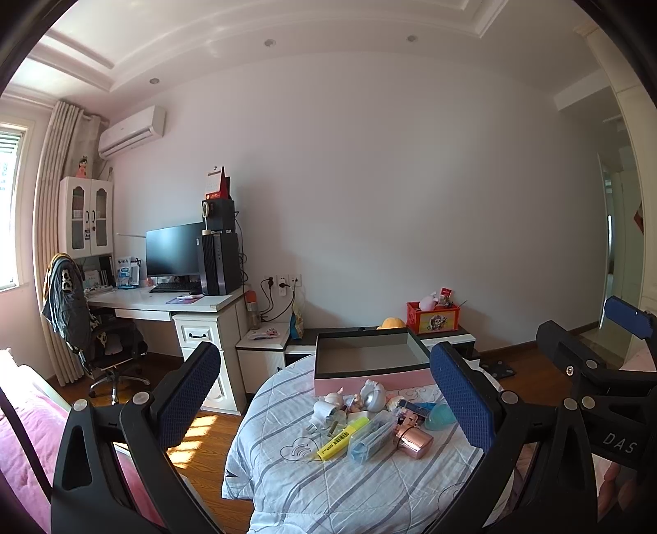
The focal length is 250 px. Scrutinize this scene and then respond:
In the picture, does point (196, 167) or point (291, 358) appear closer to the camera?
point (291, 358)

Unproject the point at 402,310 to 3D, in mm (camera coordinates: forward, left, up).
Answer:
(1718, -565, -280)

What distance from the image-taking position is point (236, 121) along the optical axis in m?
1.619

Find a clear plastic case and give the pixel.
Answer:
(372, 436)

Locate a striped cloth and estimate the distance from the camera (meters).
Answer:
[370, 484], 0.259 meters

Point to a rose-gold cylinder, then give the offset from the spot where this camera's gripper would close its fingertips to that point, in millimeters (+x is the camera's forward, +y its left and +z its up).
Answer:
[412,440], offset (182, -140, -230)

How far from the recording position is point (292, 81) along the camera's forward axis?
1.555 meters

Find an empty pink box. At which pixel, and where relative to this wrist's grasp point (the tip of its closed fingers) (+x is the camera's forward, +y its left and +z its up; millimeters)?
(373, 356), offset (547, -143, -207)

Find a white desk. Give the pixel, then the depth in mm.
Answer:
(164, 301), 1323 mm

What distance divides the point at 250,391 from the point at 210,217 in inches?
44.54

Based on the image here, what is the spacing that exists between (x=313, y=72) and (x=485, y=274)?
206.0 centimetres

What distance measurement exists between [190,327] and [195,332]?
42mm

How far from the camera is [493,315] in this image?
1686mm

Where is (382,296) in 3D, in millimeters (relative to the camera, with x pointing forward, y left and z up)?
(1714, -409, -177)

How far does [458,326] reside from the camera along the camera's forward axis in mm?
1546

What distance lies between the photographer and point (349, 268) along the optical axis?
170.3 cm

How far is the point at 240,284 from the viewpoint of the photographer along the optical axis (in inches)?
65.52

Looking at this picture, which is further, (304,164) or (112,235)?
(112,235)

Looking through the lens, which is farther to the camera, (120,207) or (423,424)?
(120,207)

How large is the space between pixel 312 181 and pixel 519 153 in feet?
5.967

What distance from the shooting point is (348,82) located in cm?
153.5

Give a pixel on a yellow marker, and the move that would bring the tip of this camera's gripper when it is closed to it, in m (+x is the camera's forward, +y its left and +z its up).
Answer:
(343,438), offset (0.214, -0.033, -0.237)

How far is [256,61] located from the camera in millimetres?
1532
